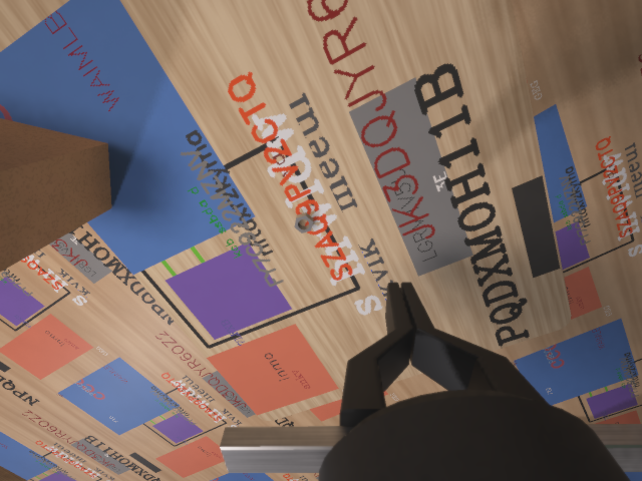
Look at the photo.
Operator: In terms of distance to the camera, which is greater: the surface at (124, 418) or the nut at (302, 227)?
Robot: the surface at (124, 418)
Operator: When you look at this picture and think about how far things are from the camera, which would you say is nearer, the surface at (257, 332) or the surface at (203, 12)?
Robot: the surface at (203, 12)
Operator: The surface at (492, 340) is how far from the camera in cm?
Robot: roughly 21.7 centimetres
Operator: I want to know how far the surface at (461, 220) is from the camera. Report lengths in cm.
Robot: roughly 17.9 centimetres
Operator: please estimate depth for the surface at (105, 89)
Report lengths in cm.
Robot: roughly 15.2 centimetres
